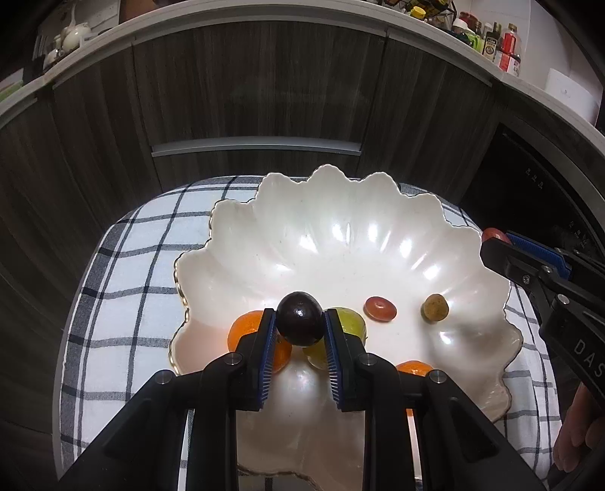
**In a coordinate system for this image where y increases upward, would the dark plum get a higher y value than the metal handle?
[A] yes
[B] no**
[B] no

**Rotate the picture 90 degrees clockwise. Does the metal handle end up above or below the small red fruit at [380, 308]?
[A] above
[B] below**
[A] above

